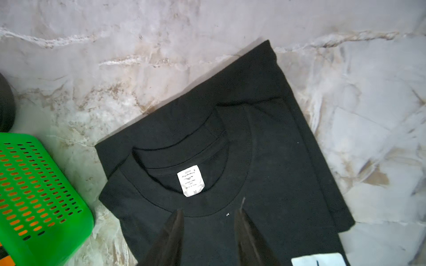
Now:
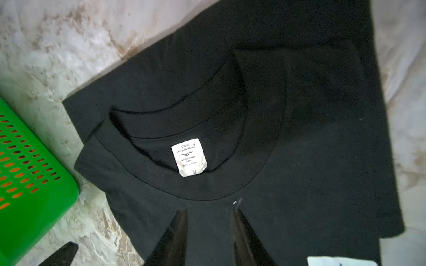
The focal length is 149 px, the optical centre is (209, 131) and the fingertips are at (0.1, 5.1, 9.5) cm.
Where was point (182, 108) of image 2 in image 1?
[185, 144]
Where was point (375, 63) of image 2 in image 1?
[299, 109]
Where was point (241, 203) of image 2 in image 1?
[232, 214]
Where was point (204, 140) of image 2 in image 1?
[201, 166]
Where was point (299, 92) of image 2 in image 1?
[258, 129]
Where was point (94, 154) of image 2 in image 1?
[117, 184]
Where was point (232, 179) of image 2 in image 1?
[223, 195]
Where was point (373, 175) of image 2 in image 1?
[320, 180]
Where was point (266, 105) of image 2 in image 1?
[240, 138]
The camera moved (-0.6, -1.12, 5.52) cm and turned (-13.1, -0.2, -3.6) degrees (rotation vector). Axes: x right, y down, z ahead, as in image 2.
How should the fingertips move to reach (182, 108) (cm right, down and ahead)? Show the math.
Same point in image 1: (185, 144)
Lens distortion: small
Without the rotation = (185, 144) rotated by (13.1, 0.2, 3.6) degrees = (186, 108)
Parallax in x = 186 − 182 = 4 px, too small to triangulate
Depth ≈ 12.8 cm
Right of the camera = (x − centre x) × depth / focal length = (182 − 209) × 12.8 / 149 = -2.3 cm
Down from the camera = (y − centre y) × depth / focal length = (108 − 131) × 12.8 / 149 = -2.0 cm
From the fingertips = (right, down, depth) − fingertips = (-2.3, -2.0, 12.8) − (0.1, 5.1, 9.5) = (-2.4, -7.1, 3.3) cm
Would the fingertips close on that exact spot? no
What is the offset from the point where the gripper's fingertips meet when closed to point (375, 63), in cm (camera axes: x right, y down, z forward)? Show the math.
Same point in image 1: (299, 109)
Lens distortion: small
Without the rotation = (299, 109) rotated by (13.1, 0.2, 3.6) degrees = (307, 79)
Parallax in x = 307 − 375 = -68 px
Pixels from centre = 307 − 209 = 98 px
Depth = (focal length × move right − pixels from centre × move ahead) / parallax = (149 × (-0.6) − 98 × 5.52) / (-68) = (-89.4 − 540.96) / (-68) = -630.36 / (-68) = 9.3 cm
Right of the camera ≈ 10.3 cm
Down from the camera ≈ -4.0 cm
From the fingertips = (right, down, depth) − fingertips = (10.3, -4.0, 9.3) − (0.1, 5.1, 9.5) = (10.2, -9.1, -0.2) cm
Would the fingertips close on that exact spot? no
